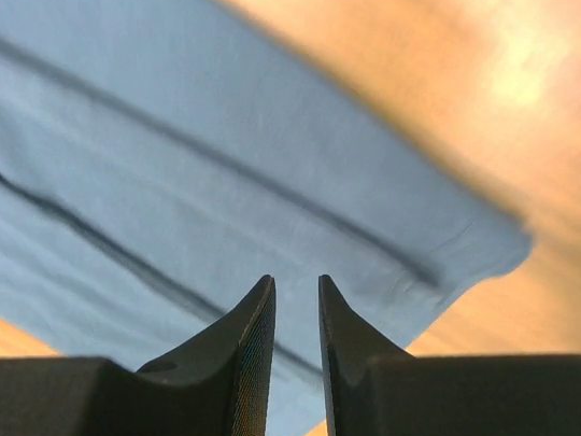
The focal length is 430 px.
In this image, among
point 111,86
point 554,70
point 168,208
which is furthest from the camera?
point 168,208

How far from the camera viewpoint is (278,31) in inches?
6.74

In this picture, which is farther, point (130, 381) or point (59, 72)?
point (59, 72)

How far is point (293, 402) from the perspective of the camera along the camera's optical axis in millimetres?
270

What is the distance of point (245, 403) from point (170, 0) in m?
0.15

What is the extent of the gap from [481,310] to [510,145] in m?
0.09

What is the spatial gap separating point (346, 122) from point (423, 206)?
0.169 ft

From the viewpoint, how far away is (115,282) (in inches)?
9.70

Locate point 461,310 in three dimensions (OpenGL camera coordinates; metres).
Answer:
(0.087, -0.047, -0.212)

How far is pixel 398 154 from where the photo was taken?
0.18 metres

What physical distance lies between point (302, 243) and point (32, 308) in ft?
0.62

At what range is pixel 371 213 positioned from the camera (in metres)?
0.20

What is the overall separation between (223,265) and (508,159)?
149mm

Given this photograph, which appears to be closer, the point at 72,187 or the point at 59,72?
the point at 59,72

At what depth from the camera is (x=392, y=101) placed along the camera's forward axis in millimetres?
173

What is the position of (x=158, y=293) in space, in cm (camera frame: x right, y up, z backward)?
(-7.4, -4.3, -24.3)

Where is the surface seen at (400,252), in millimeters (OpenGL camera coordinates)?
(53, -17, -204)

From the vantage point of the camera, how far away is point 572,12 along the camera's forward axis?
0.14 m

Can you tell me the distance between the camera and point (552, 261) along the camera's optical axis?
0.19 meters

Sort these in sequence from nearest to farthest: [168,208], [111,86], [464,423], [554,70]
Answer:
[464,423], [554,70], [111,86], [168,208]

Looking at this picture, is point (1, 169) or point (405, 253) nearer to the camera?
point (405, 253)

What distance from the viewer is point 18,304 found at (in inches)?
10.93

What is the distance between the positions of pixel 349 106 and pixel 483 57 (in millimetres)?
54
